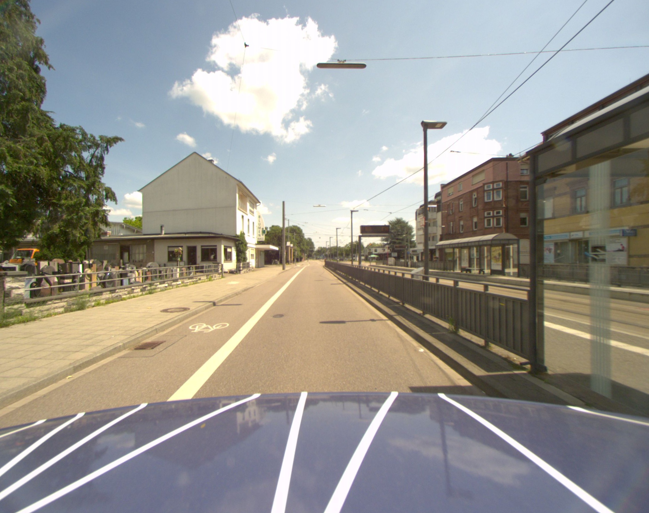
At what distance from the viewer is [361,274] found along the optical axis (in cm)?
1445

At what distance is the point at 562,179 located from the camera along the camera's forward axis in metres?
2.86

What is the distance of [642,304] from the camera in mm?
10224

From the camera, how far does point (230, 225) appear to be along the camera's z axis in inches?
1153

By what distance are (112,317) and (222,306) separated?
3.33 metres

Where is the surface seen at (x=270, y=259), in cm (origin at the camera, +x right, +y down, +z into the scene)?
(-1213, 76, 5810)

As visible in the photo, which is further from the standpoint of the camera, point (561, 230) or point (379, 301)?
point (561, 230)

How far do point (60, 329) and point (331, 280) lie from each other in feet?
50.2

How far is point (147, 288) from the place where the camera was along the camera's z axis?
9907 millimetres

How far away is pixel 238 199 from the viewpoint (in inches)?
1159

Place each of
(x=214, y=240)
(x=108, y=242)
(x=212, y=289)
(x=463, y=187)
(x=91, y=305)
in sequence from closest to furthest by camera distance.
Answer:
(x=91, y=305) → (x=212, y=289) → (x=214, y=240) → (x=108, y=242) → (x=463, y=187)

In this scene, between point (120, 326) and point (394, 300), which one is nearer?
point (120, 326)

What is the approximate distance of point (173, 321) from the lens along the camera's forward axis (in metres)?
6.56

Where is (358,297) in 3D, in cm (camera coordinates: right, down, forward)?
(132, 166, 1086)

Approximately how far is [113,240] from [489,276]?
3426 cm

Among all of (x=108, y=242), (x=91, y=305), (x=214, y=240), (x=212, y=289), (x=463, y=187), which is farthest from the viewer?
(x=463, y=187)

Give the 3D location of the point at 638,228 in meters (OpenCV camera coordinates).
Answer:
(22.49, -2.04, 21.15)

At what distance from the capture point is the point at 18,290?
17.5 feet

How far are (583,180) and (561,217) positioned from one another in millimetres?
30864

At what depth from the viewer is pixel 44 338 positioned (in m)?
4.96

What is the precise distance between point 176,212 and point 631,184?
34779 millimetres

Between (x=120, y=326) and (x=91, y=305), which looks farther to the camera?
(x=91, y=305)

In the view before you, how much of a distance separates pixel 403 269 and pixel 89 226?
32.0 m
